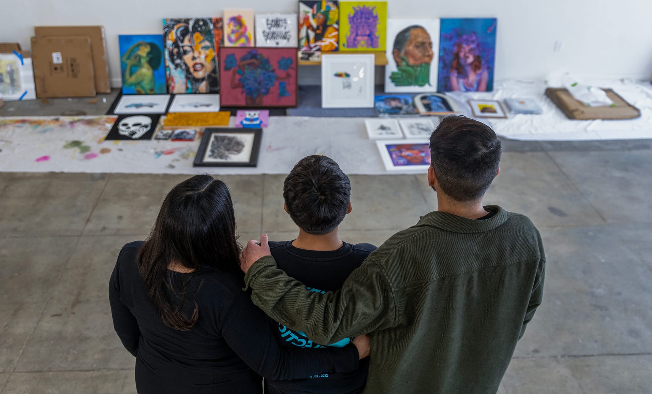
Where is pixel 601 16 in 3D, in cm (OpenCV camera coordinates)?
(290, -190, 568)

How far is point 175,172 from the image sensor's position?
418 centimetres

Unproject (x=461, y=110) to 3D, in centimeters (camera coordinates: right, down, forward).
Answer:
(134, -85, 529)

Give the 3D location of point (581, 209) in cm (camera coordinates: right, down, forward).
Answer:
(183, 9, 384)

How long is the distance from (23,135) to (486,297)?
4492 millimetres

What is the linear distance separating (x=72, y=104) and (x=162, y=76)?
2.94ft

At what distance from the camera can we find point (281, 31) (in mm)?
5400

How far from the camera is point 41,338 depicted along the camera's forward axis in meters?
2.68

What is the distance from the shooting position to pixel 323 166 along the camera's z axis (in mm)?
1444

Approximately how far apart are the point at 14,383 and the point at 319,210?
1.93 m

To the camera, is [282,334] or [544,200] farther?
[544,200]

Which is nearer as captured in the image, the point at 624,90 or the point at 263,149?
the point at 263,149

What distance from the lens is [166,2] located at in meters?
5.28

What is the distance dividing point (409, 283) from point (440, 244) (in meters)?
0.12

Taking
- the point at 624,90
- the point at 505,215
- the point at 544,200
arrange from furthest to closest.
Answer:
the point at 624,90 > the point at 544,200 > the point at 505,215

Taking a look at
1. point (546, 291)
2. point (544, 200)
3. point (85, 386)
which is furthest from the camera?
point (544, 200)

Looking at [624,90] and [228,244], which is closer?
[228,244]

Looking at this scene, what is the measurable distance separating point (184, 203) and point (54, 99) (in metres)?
4.72

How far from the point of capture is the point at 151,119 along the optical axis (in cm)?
495

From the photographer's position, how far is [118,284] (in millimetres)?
1495

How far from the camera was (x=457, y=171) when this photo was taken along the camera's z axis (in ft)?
4.41

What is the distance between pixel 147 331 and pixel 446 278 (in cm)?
85

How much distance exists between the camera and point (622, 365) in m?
2.63
